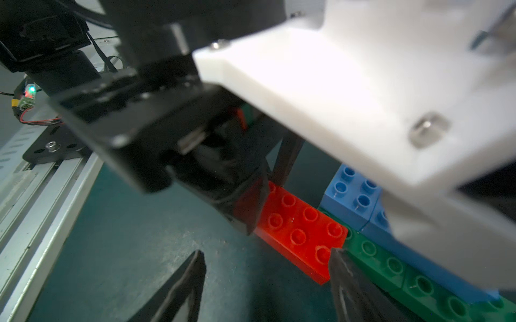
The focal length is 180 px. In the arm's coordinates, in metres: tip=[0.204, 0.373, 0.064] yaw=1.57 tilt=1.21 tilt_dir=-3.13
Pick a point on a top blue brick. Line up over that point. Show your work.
Top blue brick: pixel (352, 193)
Spot straight below the gripper: (266, 286)
Offset right in the image ≈ 0.067 m
Offset up in the image ≈ 0.051 m
Image right, in the arm's axes = (cos(yaw), sin(yaw)) = (cos(1.57), sin(1.57)) = (0.001, 1.000)
Image up, in the arm's axes = (-sin(yaw), cos(yaw)) = (-1.000, 0.001)
Move = offset right × image right + offset up × image up = 0.067 × (0.001, 1.000) + 0.051 × (-1.000, 0.001) = (-0.051, 0.067) m
Target = tip + move = (0.204, 0.373) + (-0.051, 0.067) = (0.153, 0.440) m
Length of the move = √((-0.051)² + 0.067²) = 0.084 m
Lined up before the move (within 0.02 m)? 0.084 ≥ 0.02, so no
